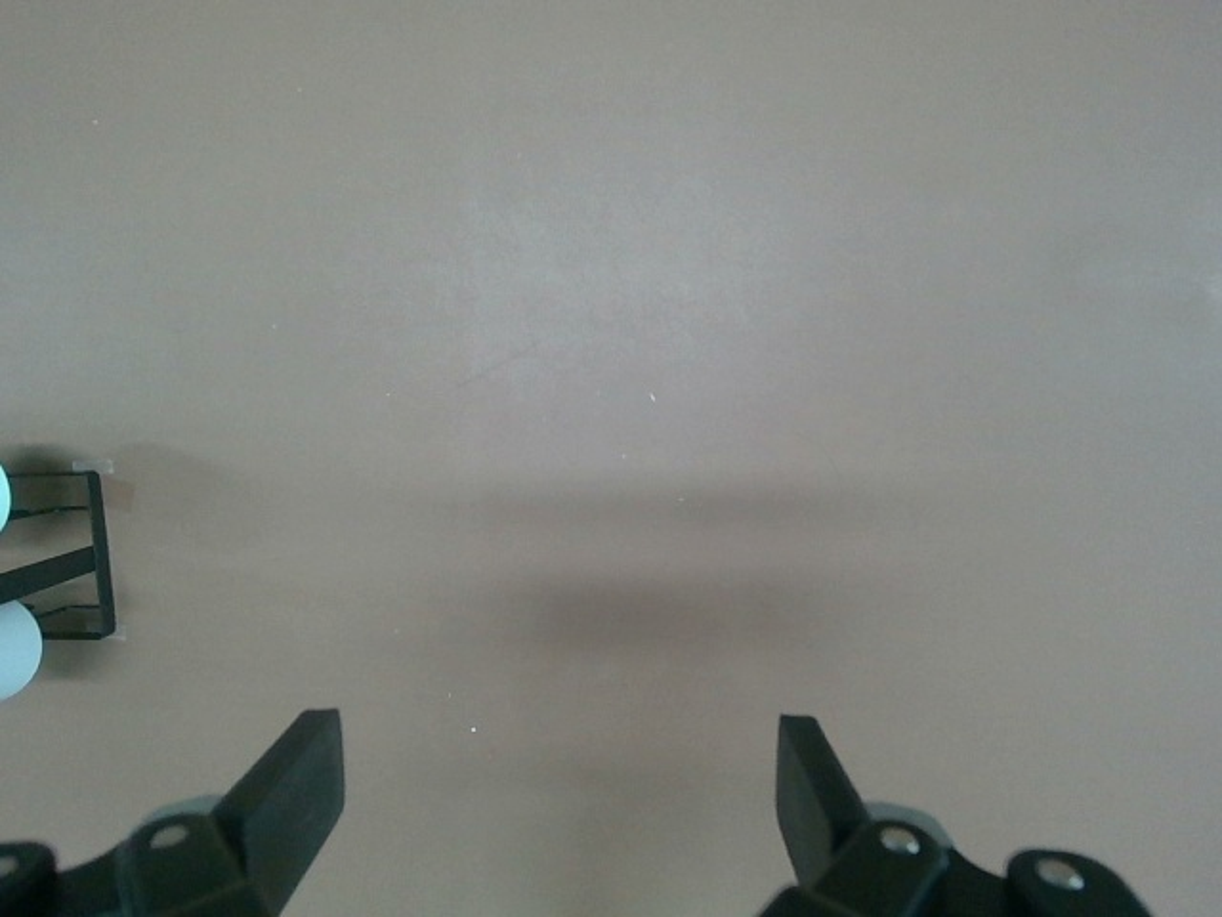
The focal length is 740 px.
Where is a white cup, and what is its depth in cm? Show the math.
Position in the image: (20, 629)
Opposite edges: (21, 604), (21, 690)
Size in pixels = 690 - 604 = 86 px
Physical size ~ 5.8 cm
Depth = focal length * physical size / size in pixels = 740 * 5.8 / 86 = 49.9 cm
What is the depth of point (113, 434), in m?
0.560
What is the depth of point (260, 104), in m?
0.527
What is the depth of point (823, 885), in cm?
9.5
